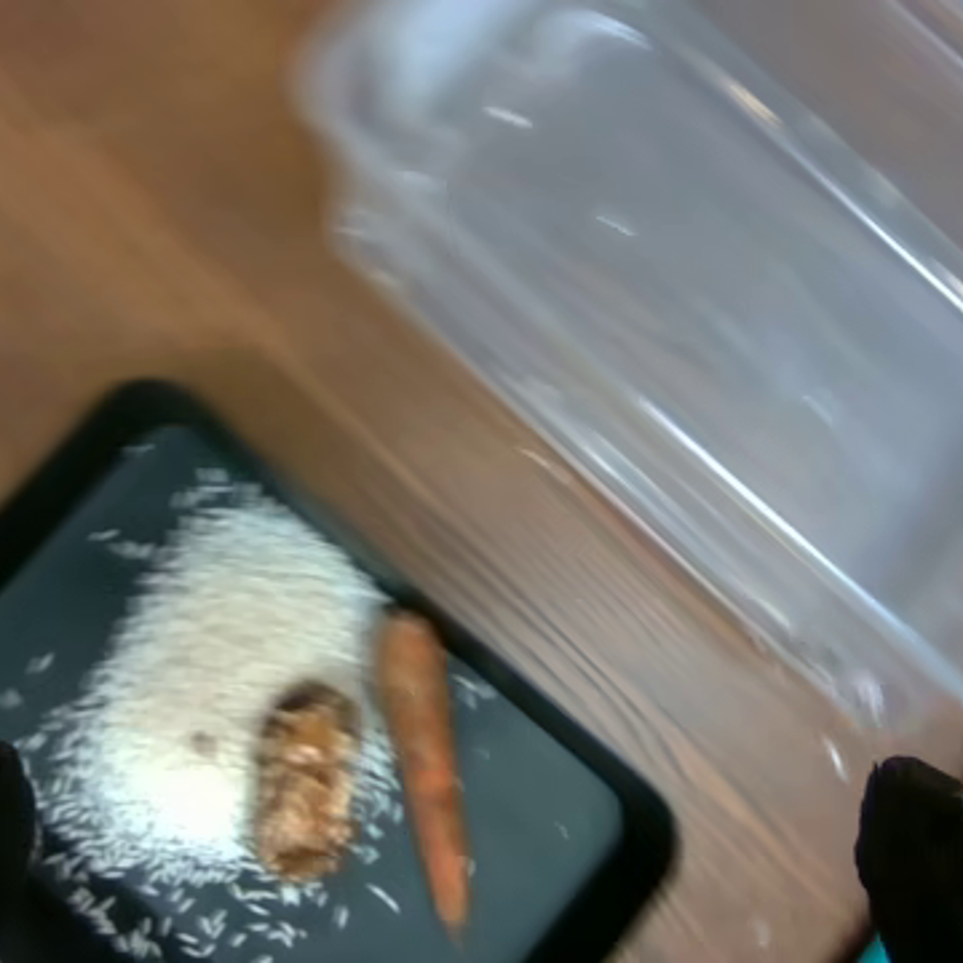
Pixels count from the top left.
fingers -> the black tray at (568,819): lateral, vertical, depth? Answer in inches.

1.9 inches right, 7.9 inches down and 7.2 inches forward in the gripper frame.

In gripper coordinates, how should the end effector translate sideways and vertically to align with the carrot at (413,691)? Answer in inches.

To center the carrot at (413,691) on the tool axis, the gripper moves 0.5 inches left and 5.5 inches down.

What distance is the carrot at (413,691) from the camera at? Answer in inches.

It's about 12.7 inches away.

